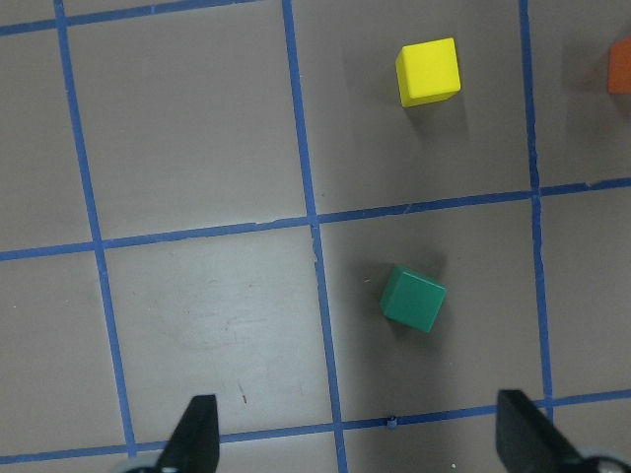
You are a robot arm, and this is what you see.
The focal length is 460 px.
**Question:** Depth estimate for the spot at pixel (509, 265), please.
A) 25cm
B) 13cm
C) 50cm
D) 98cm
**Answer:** C) 50cm

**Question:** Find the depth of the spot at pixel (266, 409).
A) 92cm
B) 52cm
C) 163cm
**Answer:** B) 52cm

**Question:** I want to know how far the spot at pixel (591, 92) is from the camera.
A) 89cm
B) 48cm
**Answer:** B) 48cm

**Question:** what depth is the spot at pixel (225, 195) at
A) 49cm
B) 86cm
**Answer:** A) 49cm

